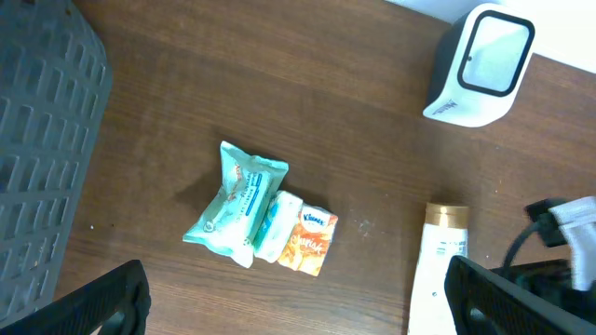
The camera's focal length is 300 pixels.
Left/right offset of the mint wipes pack located at (224, 231) with respect to the end effector, in metres?
Answer: 0.078 left
How far forward along the tool axis does the mint wipes pack located at (224, 231) sit relative to the gripper's fingertips, in metres?
Answer: 0.187
